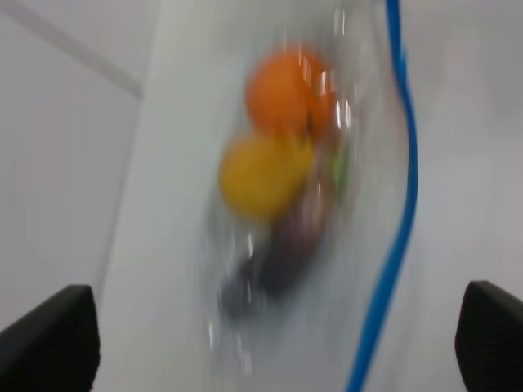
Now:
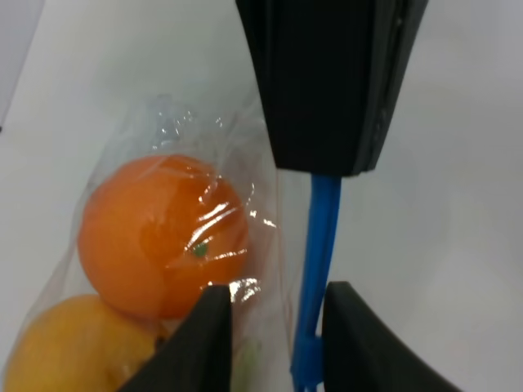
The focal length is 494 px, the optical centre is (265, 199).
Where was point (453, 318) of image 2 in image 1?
[473, 124]
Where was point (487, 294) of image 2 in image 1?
[490, 108]
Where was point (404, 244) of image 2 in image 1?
[443, 97]
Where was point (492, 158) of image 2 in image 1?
[484, 45]
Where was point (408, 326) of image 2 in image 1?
[450, 135]
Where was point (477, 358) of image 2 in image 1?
[489, 138]
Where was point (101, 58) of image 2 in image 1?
[223, 49]
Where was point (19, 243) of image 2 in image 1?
[181, 169]
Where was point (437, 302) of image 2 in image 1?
[464, 119]
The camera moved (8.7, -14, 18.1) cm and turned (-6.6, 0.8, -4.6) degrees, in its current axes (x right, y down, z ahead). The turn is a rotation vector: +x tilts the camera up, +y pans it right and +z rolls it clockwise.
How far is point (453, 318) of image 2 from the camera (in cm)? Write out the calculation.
Match in image 1: (473, 124)
Lens distortion: small
With the camera's turn undone = (473, 124) rotated by (6.6, -0.8, 4.6) degrees = (477, 82)
Shift in y = 82 - 318 = -236 px
Pixels from centre = 82 - 199 = -117 px
Depth = (focal length * move down - pixels from centre * move ahead) / shift = (494 * (-14) - (-117) * 18.1) / (-236) = (-6916 - (-2117.7)) / (-236) = -4798.3 / (-236) = 20.3 cm
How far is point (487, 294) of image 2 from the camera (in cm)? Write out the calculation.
Match in image 1: (490, 108)
Lens distortion: small
With the camera's turn undone = (490, 108) rotated by (6.6, -0.8, 4.6) degrees = (496, 67)
Shift in y = 67 - 294 = -227 px
Pixels from centre = 67 - 199 = -132 px
Depth = (focal length * move down - pixels from centre * move ahead) / shift = (494 * (-14) - (-132) * 18.1) / (-227) = (-6916 - (-2389.2)) / (-227) = -4526.8 / (-227) = 19.9 cm
